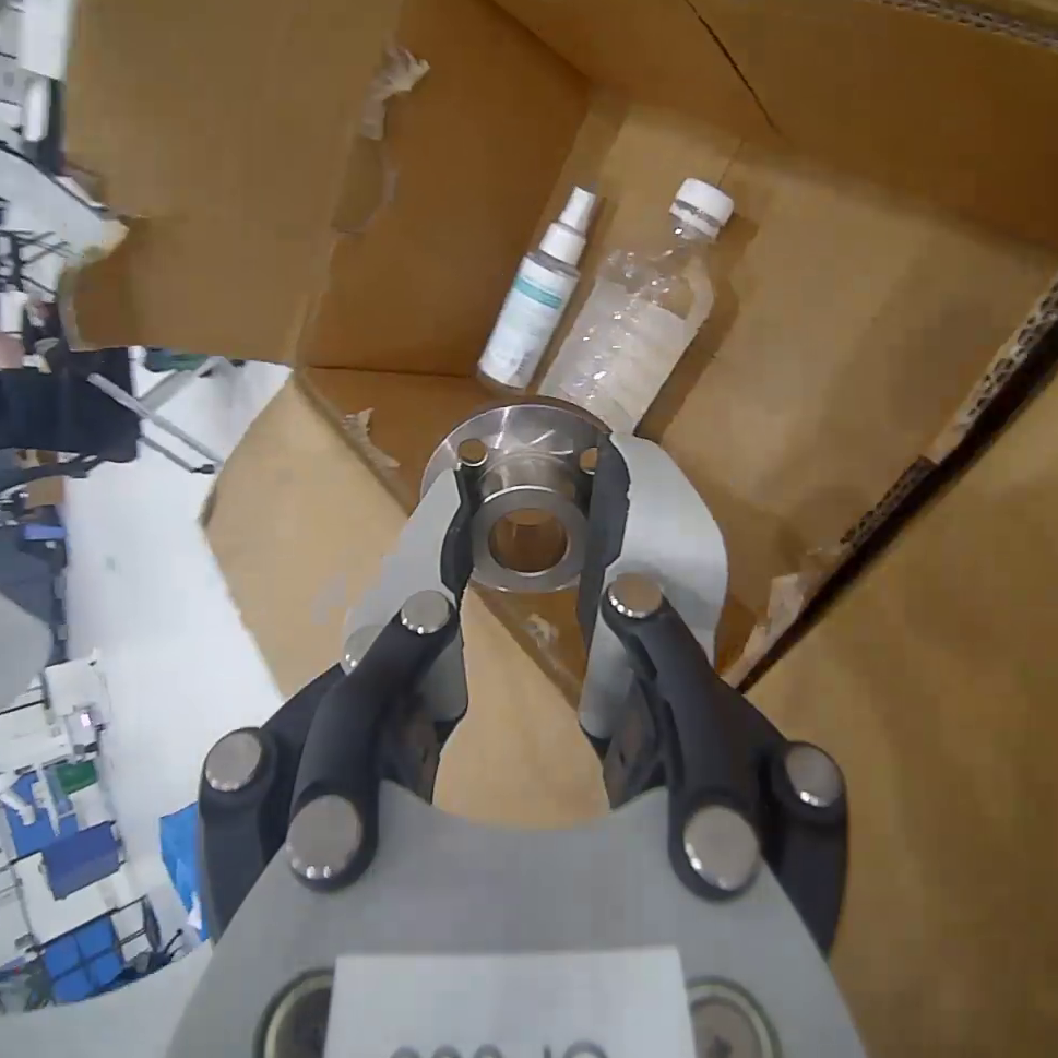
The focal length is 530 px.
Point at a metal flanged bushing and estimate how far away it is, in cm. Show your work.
Pixel: (529, 484)
Endpoints: (492, 587), (521, 403)
Size in pixels = √((521 - 492)² + (587 - 403)²) = 186 px
True size ≈ 4.6 cm
Distance = focal length · true size / size in pixels = 530 · 4.6 / 186 = 13.1 cm
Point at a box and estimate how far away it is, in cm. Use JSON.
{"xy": [931, 167], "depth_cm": 19.0}
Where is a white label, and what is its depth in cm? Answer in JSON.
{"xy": [602, 1012], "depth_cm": 4.3}
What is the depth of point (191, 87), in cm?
22.4
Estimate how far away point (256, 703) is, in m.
2.43
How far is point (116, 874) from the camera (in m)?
4.29
